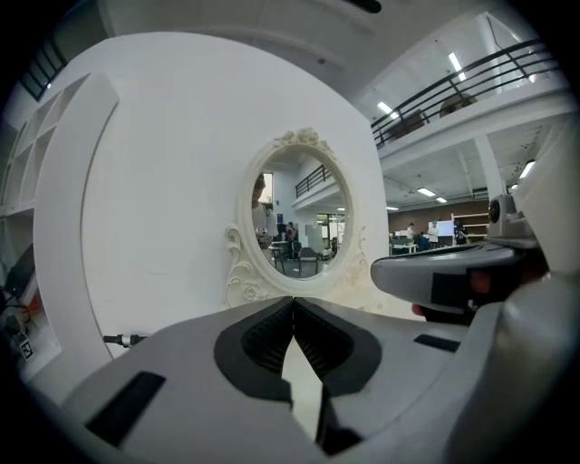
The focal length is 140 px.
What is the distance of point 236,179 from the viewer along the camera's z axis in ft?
1.494

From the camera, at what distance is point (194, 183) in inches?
15.87

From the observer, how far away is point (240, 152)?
0.460m

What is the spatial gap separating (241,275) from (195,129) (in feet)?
1.922

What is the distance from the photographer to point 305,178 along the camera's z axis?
0.619 metres

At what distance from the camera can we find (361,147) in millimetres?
735

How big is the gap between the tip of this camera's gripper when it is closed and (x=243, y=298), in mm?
414

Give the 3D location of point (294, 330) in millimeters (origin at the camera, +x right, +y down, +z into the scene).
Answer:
(3, 83, 98)

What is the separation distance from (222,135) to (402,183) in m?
4.568

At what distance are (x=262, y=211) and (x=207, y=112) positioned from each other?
486 millimetres

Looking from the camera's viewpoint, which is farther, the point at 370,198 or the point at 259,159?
the point at 370,198

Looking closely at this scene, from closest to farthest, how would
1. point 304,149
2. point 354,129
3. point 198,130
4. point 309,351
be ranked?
point 309,351 < point 198,130 < point 304,149 < point 354,129

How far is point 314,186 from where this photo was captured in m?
0.636

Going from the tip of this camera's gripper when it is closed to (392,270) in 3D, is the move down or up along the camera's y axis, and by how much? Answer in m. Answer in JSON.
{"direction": "up", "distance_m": 0.021}

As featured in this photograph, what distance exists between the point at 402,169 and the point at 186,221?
3648 millimetres

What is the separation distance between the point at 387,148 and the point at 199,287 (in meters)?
3.403

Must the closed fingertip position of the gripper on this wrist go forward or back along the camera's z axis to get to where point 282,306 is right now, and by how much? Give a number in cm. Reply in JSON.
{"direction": "back", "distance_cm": 1.9}

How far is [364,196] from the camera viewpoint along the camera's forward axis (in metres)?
0.699

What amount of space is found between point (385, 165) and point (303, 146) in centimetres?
278.6

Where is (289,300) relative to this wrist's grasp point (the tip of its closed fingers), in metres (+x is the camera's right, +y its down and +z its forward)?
(-0.009, 0.001, -0.010)

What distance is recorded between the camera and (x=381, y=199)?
2.656ft

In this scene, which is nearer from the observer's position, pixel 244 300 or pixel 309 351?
pixel 309 351

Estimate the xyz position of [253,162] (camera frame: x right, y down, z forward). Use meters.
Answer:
(-0.136, -0.248, 0.461)

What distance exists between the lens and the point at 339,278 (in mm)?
588

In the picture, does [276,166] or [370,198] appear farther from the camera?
[370,198]

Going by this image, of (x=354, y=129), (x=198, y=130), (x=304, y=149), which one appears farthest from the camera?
(x=354, y=129)

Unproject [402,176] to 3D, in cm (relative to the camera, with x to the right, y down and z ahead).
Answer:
(289.0, -139.6, 281.1)
